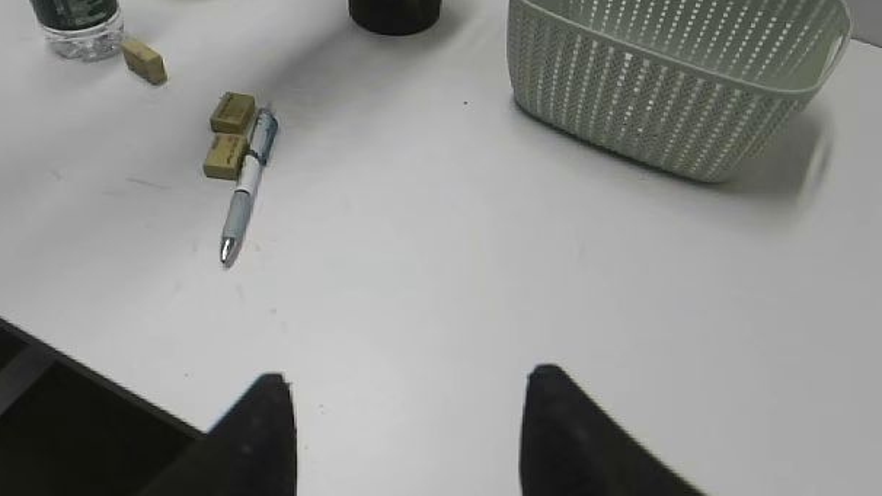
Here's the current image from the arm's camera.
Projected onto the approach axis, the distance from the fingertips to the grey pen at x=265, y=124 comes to 39.8 centimetres.
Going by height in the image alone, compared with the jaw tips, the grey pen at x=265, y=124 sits higher.
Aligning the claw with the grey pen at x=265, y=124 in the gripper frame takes 9.5 centimetres to the left and 3.9 centimetres down.
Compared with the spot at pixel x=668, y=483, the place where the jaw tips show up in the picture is higher.
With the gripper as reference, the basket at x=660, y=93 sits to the right.
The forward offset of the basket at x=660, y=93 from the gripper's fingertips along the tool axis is 34.3 centimetres.
